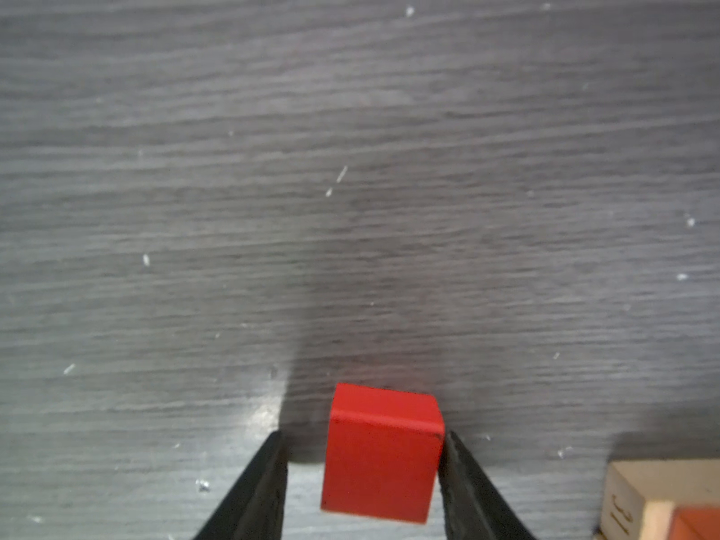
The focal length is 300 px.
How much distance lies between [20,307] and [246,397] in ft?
0.239

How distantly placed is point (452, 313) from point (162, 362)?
3.54 inches

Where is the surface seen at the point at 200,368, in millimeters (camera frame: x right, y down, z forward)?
(-49, 29, 96)

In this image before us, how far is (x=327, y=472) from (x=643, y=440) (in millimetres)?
97

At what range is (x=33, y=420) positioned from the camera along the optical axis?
0.105 metres

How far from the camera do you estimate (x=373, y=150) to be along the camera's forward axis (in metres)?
0.080

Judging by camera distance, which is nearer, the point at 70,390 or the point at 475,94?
the point at 475,94

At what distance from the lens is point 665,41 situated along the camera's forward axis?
7.0 centimetres

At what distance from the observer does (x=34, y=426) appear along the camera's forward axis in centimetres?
10.5

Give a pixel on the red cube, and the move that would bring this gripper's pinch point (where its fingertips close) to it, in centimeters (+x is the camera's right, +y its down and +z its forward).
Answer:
(381,458), offset (0.3, -0.4, -1.4)

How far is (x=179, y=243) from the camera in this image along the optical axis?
0.089 m

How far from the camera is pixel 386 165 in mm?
80

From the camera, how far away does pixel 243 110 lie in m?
0.080

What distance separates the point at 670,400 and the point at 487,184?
83 millimetres

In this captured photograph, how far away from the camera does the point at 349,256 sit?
86 millimetres

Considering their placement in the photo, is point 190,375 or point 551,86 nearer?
point 551,86

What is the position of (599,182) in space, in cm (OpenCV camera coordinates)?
(6.3, -2.1, 7.7)
